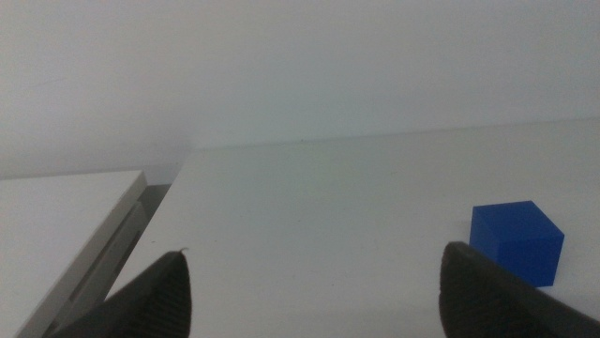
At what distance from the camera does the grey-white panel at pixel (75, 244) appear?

About 456 mm

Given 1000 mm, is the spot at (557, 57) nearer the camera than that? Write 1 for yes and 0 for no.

1

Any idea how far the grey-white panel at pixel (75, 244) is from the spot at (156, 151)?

About 222 mm

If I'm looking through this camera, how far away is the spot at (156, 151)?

About 649 mm

